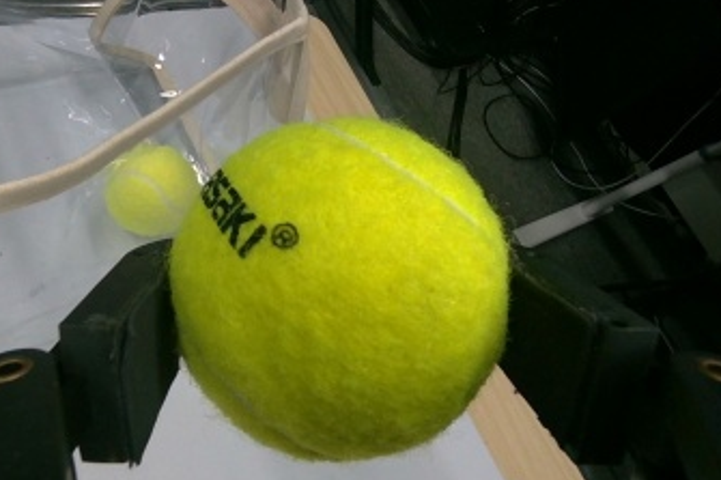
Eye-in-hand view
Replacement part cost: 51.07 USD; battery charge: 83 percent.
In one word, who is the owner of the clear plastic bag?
Unknown
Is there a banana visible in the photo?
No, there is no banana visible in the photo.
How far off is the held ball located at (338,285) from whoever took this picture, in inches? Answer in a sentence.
The camera is 2.7 inches from the held ball located at (338,285).
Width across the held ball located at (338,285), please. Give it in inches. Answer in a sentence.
I'd say 2.2 inches.
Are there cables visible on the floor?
Yes, cables are visible.
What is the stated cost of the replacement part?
It is 51.07 USD.
